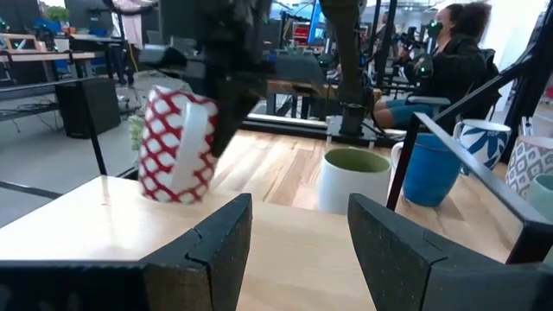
how far do the fingers have to go forward to get to the mug at (435,163)
Answer in centimetres. Format: JSON
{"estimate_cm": 29.7}
Compute the lateral displacement of the mug at (435,163) from the center of the fingertips. Answer in centimetres. Format: JSON Positive means right.
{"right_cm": 22.6}
